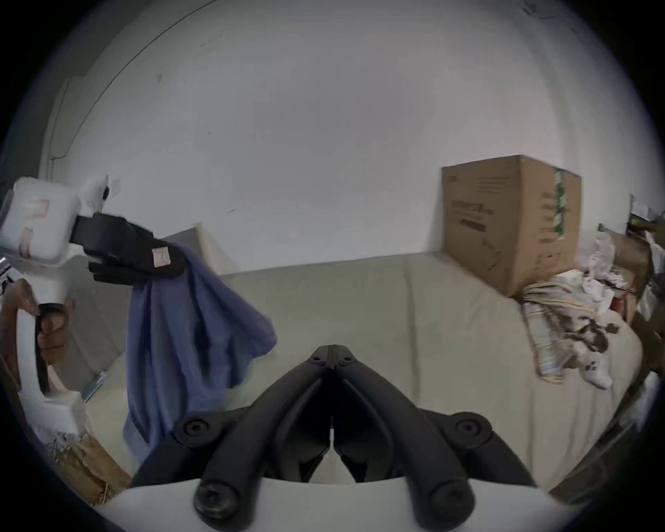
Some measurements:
Prompt: Would you say the spot at (x=283, y=99) lies more than 37 cm from where the camera is?
A: No B: Yes
Response: B

Prompt: What is the distance between the camera and the spot at (x=359, y=278)?
A: 40.8 cm B: 86.4 cm
Response: B

Prompt: How far does the spot at (x=408, y=229) lie from the point of view of this shot?
A: 105.8 cm B: 72.4 cm
Response: A

Prompt: Could you estimate how far the spot at (x=180, y=221) is from the camera?
A: 62.4 cm B: 109.3 cm
Response: B

Prompt: Does the spot at (x=233, y=256) lie beyond 260 cm of the camera?
A: No B: Yes
Response: A

